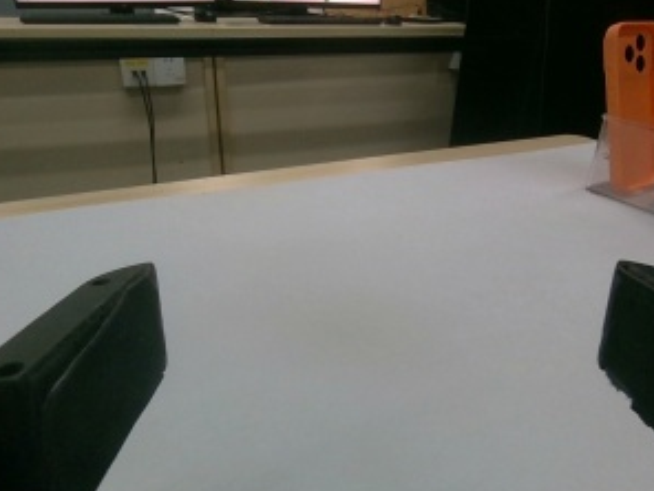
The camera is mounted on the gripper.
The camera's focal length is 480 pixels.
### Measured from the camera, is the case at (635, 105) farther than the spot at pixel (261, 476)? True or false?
True.

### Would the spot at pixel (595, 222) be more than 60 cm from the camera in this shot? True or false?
False.

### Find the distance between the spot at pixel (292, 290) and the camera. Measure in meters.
Roughly 0.293 m.

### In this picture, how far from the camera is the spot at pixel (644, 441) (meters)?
Roughly 0.198 m.

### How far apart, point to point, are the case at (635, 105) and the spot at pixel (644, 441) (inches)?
Roughly 14.0 in.

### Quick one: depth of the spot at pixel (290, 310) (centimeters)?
Roughly 27.4 cm.

